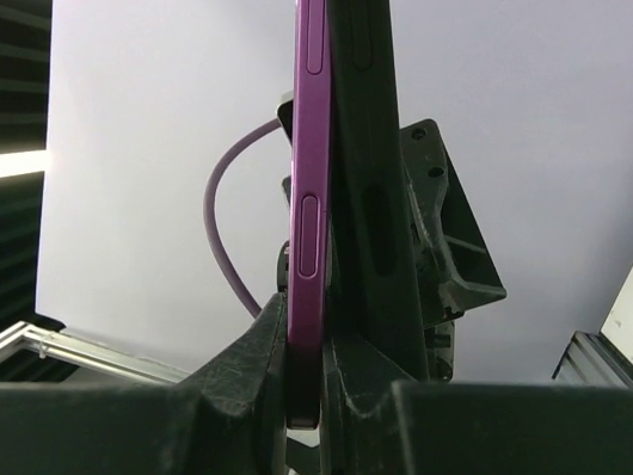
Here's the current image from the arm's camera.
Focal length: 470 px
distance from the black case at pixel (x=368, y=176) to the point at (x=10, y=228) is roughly 276.7 centimeters
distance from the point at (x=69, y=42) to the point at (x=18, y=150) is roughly 188.1 centimeters
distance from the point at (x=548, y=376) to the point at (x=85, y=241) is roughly 80.7 centimeters
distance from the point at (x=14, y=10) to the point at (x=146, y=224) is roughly 187.8 centimeters
